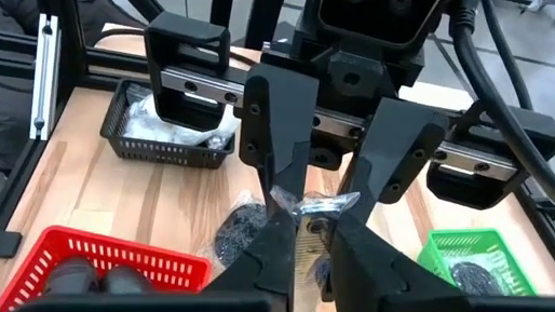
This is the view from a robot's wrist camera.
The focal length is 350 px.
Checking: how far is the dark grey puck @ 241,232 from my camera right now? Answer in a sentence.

In this image, the depth of the dark grey puck @ 241,232 is roughly 41.2 cm.

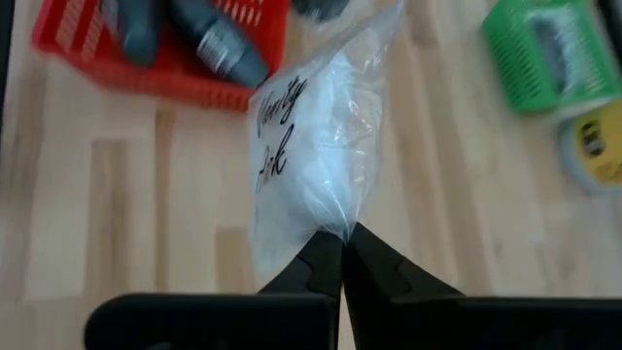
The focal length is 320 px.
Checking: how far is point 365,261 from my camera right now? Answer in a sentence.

In this image, the depth of point 365,261 is roughly 7.4 cm.

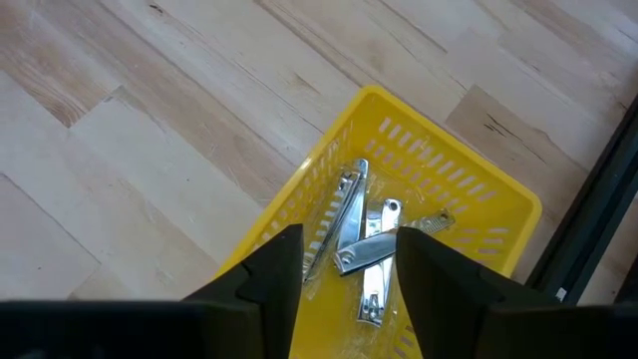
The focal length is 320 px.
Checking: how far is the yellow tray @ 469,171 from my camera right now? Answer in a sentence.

In this image, the depth of the yellow tray @ 469,171 is roughly 17.3 cm.

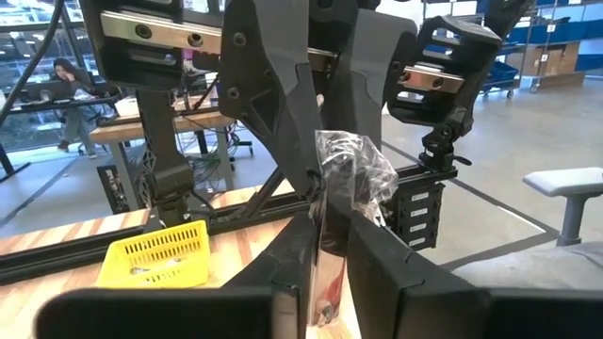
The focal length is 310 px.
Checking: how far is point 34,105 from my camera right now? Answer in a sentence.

In this image, the depth of point 34,105 is roughly 336.4 cm.

